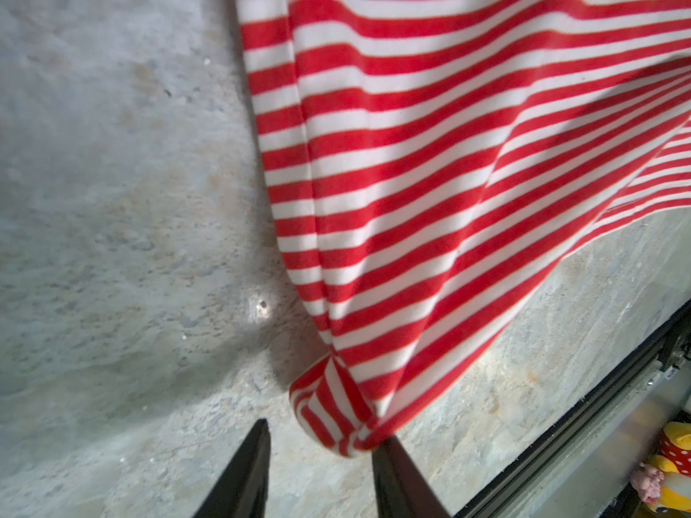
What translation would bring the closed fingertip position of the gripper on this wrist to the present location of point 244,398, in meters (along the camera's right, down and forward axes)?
(-0.031, -0.002, 0.016)

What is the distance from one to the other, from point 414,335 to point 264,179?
66mm

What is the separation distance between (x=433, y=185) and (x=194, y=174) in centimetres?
7.5

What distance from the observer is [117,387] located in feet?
0.27

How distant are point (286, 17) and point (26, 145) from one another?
0.217 ft

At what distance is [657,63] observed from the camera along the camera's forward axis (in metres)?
0.16

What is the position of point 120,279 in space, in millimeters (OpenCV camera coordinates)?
(-63, 5, 76)

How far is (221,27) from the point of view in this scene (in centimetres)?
7.3

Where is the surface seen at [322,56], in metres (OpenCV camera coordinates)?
(-0.006, -0.049, 0.077)

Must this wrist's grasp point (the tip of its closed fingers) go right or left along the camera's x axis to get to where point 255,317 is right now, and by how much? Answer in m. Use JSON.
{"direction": "left", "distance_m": 0.024}

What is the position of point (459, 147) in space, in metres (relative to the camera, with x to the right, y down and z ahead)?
(0.038, -0.035, 0.102)

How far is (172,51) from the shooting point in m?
0.07

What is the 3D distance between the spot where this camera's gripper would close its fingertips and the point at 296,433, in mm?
44

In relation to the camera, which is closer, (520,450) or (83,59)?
(83,59)

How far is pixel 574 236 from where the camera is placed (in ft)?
0.43

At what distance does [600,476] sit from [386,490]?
64.6 cm

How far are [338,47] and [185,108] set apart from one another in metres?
0.04

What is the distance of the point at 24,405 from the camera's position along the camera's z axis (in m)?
0.07

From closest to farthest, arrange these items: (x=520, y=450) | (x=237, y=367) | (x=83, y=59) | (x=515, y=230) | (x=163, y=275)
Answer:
1. (x=83, y=59)
2. (x=163, y=275)
3. (x=237, y=367)
4. (x=515, y=230)
5. (x=520, y=450)

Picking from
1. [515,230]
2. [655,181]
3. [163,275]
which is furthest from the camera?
[655,181]

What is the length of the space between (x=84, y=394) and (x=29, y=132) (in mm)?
68

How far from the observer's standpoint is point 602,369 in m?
0.33

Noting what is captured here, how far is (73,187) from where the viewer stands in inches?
2.60

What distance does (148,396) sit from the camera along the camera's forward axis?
3.51 inches

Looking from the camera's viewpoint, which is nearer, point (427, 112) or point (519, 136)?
point (427, 112)

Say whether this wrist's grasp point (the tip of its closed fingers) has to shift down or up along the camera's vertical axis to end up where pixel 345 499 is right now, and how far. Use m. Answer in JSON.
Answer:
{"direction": "down", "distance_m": 0.076}

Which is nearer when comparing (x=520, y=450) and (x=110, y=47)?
(x=110, y=47)
